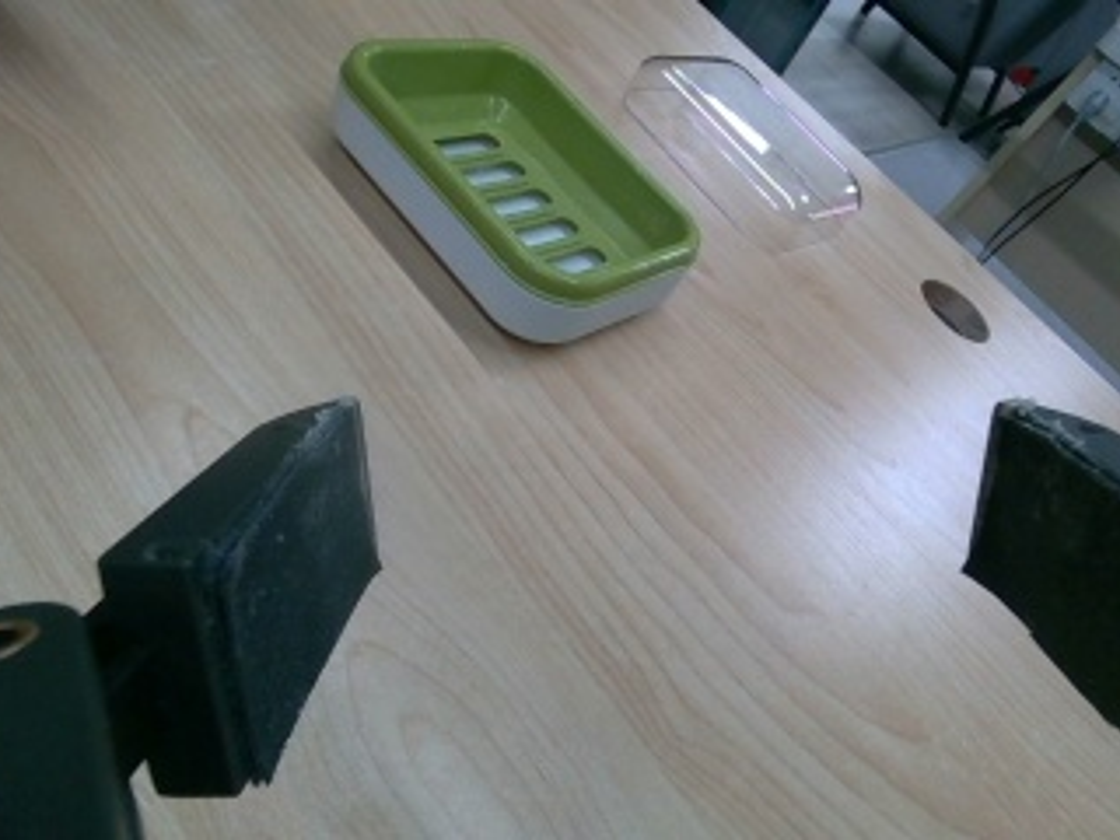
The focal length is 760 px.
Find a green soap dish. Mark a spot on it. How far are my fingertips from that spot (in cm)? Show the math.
Where the fingertips would meet: at (692, 463), depth ~ 11.2 cm
Green soap dish: at (565, 236), depth ~ 30.2 cm
Forward = object depth - fingertip depth = 30.2 - 11.2 = 19.0 cm
Right of the fingertips ~ -3.5 cm
Down from the fingertips ~ -7.9 cm
Total distance = sqrt(forward**2 + right**2 + down**2) = sqrt(19.0**2 + (-3.5)**2 + (-7.9)**2) = 20.9 cm
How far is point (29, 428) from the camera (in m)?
0.178
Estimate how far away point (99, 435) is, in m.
0.184
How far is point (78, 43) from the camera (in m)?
0.261
